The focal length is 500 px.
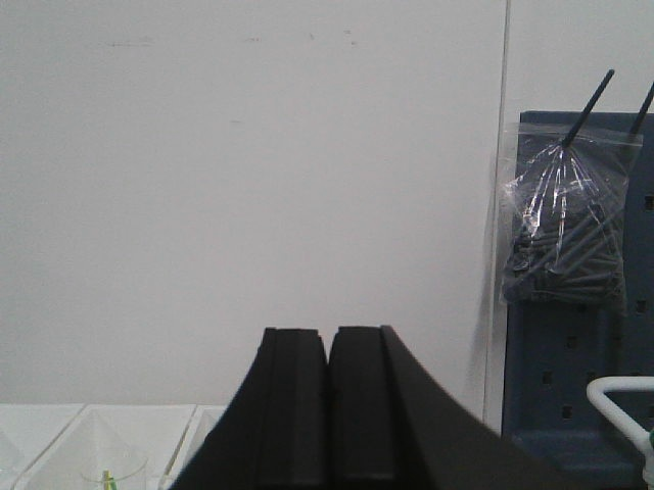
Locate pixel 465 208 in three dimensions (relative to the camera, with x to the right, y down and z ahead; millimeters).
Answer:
(212, -37, 786)

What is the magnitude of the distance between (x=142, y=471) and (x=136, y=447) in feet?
0.425

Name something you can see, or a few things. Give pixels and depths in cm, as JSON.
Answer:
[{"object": "bag", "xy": [567, 235], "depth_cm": 71.2}]

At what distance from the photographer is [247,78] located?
75.4cm

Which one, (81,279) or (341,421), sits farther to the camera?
(81,279)

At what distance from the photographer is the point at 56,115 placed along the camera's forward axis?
0.753 metres

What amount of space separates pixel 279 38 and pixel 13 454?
0.713m

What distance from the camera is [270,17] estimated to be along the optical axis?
0.745 meters

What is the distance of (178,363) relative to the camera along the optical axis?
799mm

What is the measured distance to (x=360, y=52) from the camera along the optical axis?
2.474 ft

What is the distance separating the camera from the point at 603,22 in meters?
0.753

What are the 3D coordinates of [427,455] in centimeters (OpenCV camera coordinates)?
(1.3, 3.0, 6.8)

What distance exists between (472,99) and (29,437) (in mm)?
817

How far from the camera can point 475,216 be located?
78.8 centimetres

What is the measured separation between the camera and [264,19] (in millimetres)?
745

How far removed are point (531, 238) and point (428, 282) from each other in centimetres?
16.9

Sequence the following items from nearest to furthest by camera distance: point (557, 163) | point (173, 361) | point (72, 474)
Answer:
point (72, 474) → point (557, 163) → point (173, 361)

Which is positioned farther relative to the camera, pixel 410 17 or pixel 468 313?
pixel 468 313
